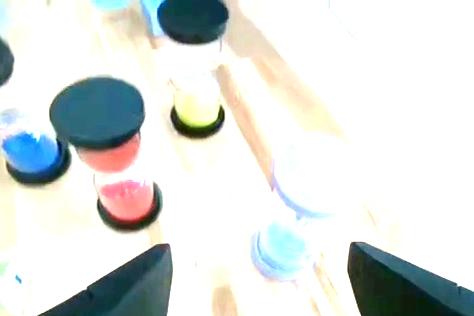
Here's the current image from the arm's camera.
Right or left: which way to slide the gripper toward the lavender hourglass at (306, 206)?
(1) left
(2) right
2
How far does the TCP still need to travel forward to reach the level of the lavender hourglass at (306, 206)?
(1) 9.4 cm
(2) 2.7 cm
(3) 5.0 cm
3
